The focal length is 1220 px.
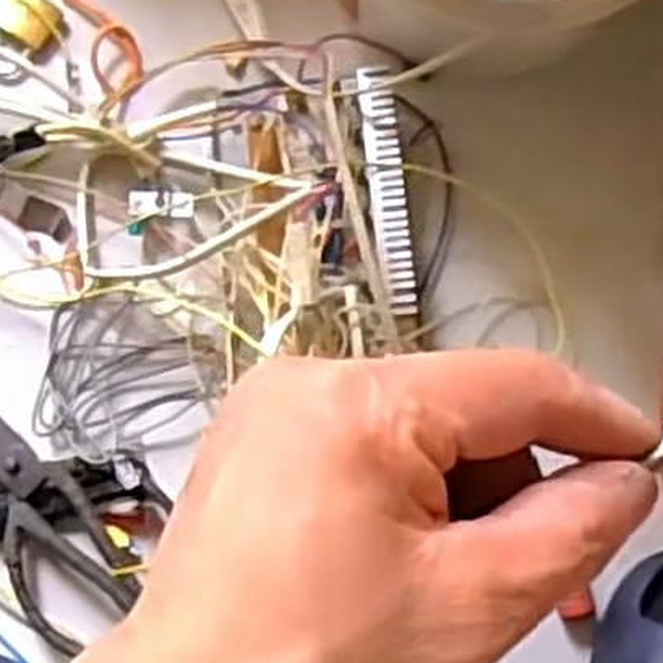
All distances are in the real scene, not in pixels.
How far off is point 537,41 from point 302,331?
252 mm

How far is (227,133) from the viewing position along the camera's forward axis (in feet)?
2.562

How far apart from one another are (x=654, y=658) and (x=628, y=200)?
0.281 metres

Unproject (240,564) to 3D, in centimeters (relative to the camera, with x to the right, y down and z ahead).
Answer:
(-1.8, 4.7, 24.4)

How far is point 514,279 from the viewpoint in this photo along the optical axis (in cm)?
78.4

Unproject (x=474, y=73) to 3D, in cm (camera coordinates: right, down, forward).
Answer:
(8.9, -16.3, 79.0)

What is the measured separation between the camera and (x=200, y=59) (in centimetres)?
78.9

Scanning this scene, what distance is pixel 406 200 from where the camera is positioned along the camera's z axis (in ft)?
2.439

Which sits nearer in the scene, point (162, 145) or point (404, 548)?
point (404, 548)

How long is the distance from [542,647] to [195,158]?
370 mm

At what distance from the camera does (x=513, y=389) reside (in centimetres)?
26.2

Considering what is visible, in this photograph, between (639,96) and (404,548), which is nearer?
(404,548)

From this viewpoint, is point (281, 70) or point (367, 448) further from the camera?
point (281, 70)

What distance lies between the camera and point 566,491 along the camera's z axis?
0.878ft

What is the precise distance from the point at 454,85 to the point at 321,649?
1.971 ft

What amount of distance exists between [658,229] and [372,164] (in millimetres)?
191

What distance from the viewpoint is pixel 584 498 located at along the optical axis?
26.8 cm

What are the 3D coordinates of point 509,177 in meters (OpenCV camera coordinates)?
(0.111, -0.097, 0.793)

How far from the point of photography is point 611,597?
75.7 centimetres

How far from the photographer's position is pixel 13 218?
775 millimetres

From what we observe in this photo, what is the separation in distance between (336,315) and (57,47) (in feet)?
0.876
